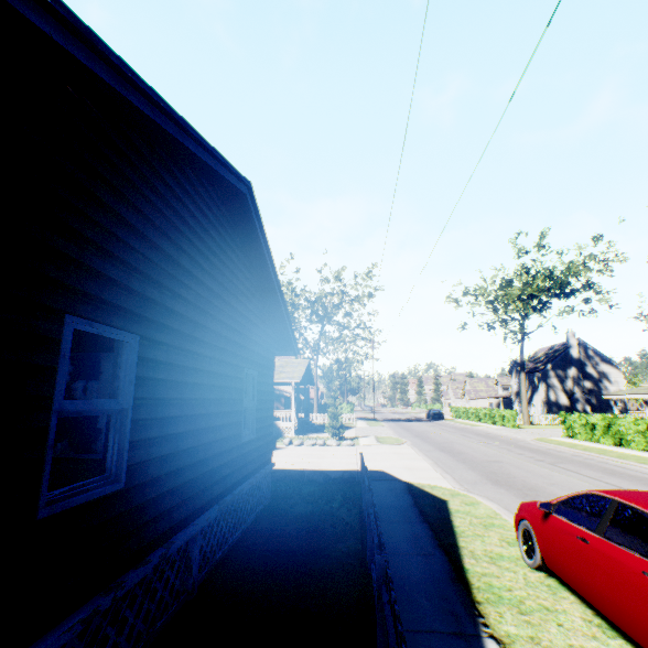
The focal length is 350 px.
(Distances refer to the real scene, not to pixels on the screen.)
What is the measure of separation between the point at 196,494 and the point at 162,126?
16.1ft

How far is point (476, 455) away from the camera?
18.4m

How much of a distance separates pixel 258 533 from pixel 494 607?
15.6 ft

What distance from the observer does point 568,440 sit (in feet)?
81.6

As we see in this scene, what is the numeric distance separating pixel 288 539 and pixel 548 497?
8.12 meters

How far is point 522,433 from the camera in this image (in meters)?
30.1

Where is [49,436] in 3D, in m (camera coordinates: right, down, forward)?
(-2.16, 0.89, 2.72)

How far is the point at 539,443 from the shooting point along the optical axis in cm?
2380

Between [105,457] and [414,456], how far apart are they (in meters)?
13.6

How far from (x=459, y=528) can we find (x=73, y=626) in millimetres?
7263

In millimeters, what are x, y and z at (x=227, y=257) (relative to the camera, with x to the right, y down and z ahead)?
(-1890, -1296, 6886)

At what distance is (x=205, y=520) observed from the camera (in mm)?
5320

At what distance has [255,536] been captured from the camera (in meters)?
7.43

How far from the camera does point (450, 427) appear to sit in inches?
1497

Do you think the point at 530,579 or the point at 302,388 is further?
the point at 302,388

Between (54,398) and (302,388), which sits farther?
(302,388)

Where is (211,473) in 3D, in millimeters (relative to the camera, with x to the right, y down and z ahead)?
(-1903, 2507, 5839)

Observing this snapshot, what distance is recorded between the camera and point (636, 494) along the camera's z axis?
178 inches

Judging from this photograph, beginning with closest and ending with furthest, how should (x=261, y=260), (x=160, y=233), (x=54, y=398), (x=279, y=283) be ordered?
(x=54, y=398) → (x=160, y=233) → (x=261, y=260) → (x=279, y=283)

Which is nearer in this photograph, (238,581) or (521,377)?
(238,581)

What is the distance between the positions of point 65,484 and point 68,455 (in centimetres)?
352

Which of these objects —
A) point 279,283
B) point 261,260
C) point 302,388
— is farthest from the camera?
point 302,388

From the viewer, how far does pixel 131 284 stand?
3843 mm
